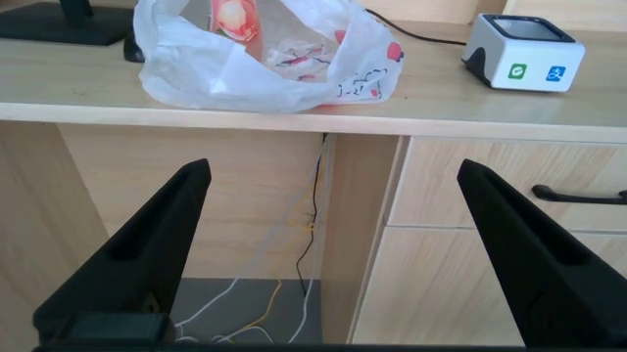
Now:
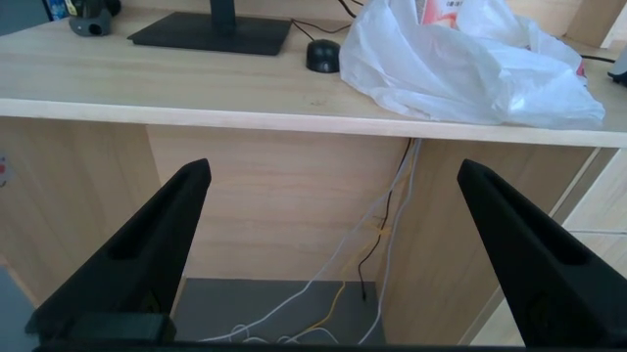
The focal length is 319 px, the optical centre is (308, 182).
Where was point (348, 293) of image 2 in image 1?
[287, 291]
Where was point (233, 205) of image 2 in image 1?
hidden
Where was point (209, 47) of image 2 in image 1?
[44, 40]
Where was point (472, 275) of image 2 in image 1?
[352, 273]
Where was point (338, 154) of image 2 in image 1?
[253, 149]
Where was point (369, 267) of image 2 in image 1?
[307, 265]
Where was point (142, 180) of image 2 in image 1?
[53, 177]
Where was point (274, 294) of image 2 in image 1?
[213, 292]
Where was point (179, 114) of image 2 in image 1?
out of view
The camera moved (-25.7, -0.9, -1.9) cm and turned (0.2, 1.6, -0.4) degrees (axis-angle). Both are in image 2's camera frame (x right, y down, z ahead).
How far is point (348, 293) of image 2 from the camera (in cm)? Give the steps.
Match in image 1: (287, 291)
Lens distortion: small
Without the rotation = (287, 291) rotated by (-0.2, -1.6, 0.4) degrees = (277, 292)
Disparity in x = 277 - 348 = -71 px
Pixels from centre = 277 - 308 = -31 px
Depth = (focal length * move right - pixels from centre * move ahead) / disparity = (319 * (-25.7) - (-31) * (-1.9)) / (-71) = (-8198.3 - 58.9) / (-71) = -8257.2 / (-71) = 116.3 cm
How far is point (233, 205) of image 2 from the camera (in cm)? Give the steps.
Match in image 1: hidden, so can't triangulate
Estimated depth ≈ 99.4 cm
